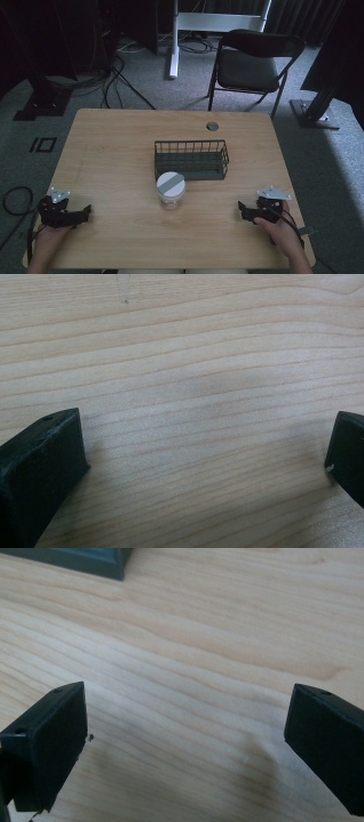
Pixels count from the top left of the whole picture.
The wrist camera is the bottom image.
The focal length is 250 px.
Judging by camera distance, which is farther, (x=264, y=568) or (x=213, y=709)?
(x=264, y=568)

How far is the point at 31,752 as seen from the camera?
0.191ft

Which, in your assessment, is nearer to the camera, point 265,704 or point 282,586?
point 265,704

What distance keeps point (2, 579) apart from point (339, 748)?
20.5cm

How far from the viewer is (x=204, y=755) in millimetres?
111

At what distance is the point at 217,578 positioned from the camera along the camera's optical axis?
0.171m

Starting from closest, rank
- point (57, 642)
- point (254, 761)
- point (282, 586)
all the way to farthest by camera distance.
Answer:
point (254, 761) < point (57, 642) < point (282, 586)

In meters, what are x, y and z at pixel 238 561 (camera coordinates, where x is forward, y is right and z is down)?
(0.182, 0.040, -0.089)

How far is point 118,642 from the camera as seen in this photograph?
137mm

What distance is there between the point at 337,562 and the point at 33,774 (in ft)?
0.746

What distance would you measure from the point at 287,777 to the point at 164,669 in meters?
0.075

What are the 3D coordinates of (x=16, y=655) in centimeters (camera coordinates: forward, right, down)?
(12.7, -9.0, -1.6)

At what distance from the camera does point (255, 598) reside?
6.40 inches

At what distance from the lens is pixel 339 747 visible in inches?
2.94

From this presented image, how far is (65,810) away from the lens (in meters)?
0.095

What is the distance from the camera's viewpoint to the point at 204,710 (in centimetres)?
12.1

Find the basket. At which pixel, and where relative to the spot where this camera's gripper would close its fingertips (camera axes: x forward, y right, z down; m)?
[90,562], offset (0.047, -0.060, -0.088)

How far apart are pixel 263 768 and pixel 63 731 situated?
0.083 meters
